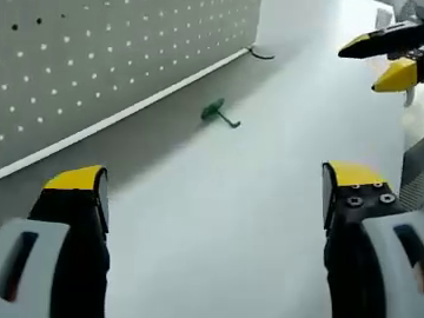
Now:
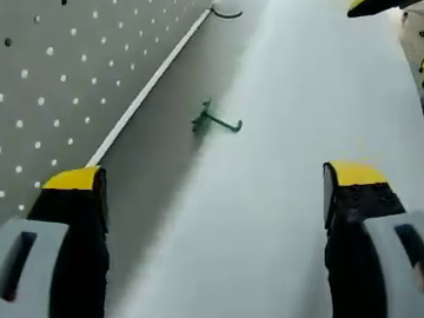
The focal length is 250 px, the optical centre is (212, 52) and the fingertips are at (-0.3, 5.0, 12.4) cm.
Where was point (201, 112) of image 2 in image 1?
[214, 106]
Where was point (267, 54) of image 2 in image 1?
[282, 88]
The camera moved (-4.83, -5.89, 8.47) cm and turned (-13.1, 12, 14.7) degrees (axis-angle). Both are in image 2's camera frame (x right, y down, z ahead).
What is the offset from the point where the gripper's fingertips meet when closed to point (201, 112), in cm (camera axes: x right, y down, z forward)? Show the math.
Same point in image 1: (214, 106)
Lens distortion: small
Without the rotation = (214, 106) rotated by (13.1, -12, -14.7) degrees = (168, 53)
Shift in y = 53 - 112 = -59 px
Pixels from centre = 53 - 52 = 1 px
Depth = (focal length × move down - pixels from centre × move ahead) / shift = (250 × (-5.89) - 1 × 8.47) / (-59) = (-1472.5 - 8.47) / (-59) = -1480.97 / (-59) = 25.1 cm
Right of the camera = (x - centre x) × depth / focal length = (201 - 212) × 25.1 / 250 = -1.1 cm
Down from the camera = (y - centre y) × depth / focal length = (112 - 52) × 25.1 / 250 = 6.0 cm
From the fingertips = (right, down, depth) - fingertips = (-1.1, 6.0, 25.1) - (-0.3, 5.0, 12.4) = (-0.8, 1.0, 12.7) cm
Between the fingers? no
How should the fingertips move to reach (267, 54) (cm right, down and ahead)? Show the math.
Same point in image 1: (282, 88)
Lens distortion: small
Without the rotation = (282, 88) rotated by (13.1, -12, -14.7) degrees = (228, 19)
Shift in x = 228 - 267 = -39 px
Pixels from centre = 228 - 212 = 16 px
Depth = (focal length × move right - pixels from centre × move ahead) / shift = (250 × (-4.83) - 16 × 8.47) / (-39) = (-1207.5 - 135.52) / (-39) = -1343.02 / (-39) = 34.4 cm
Right of the camera ≈ 7.8 cm
Down from the camera ≈ 0.3 cm
From the fingertips = (right, down, depth) - fingertips = (7.8, 0.3, 34.4) - (-0.3, 5.0, 12.4) = (8.1, -4.7, 22.0) cm
Between the fingers? no
